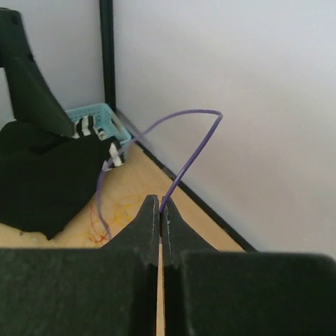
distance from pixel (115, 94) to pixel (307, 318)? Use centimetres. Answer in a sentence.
That's roughly 97.1 cm.
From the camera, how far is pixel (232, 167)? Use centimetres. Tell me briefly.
Somewhere near 64.7 cm.
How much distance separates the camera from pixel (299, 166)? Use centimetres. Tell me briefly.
Roughly 50.8 cm from the viewpoint.
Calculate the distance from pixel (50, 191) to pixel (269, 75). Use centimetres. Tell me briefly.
About 55.0 cm, straight-line.
